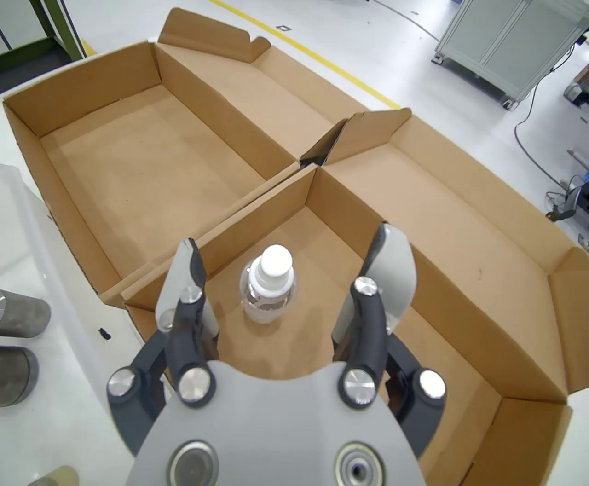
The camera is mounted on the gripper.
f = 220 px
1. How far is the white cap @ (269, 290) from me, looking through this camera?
I'd say 0.120 metres.
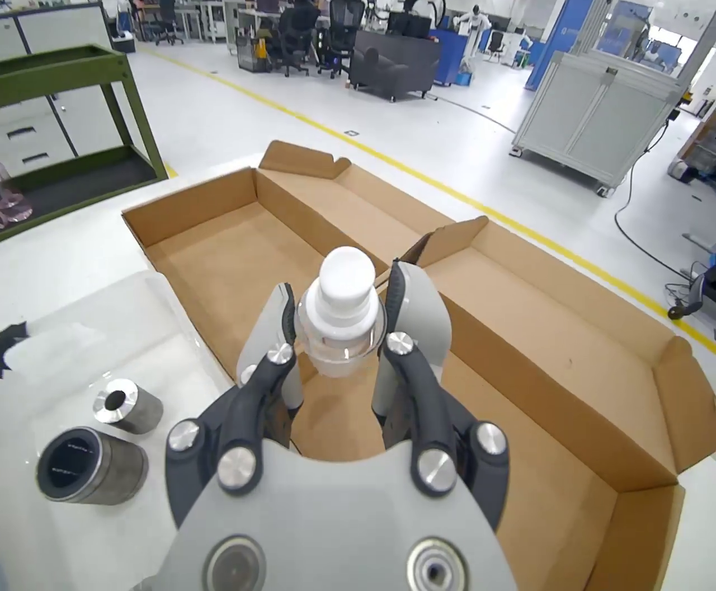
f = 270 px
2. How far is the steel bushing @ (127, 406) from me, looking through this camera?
I'd say 0.222 metres.
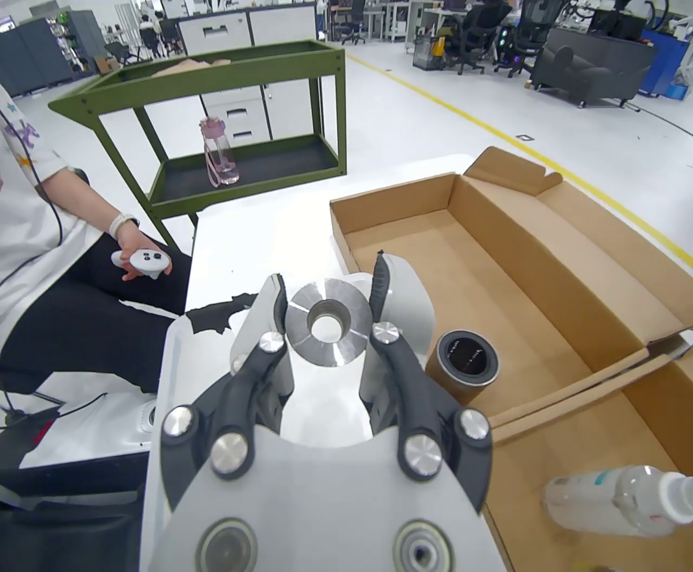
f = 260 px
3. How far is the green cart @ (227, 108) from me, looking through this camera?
I'd say 1.578 metres.
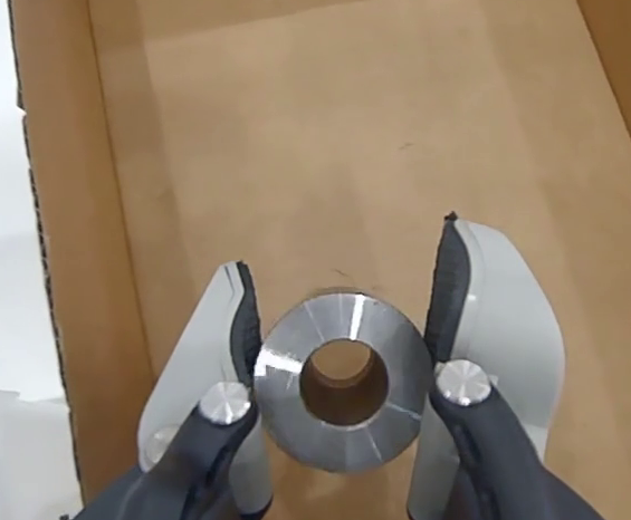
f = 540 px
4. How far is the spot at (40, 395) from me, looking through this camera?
I'd say 0.189 metres.
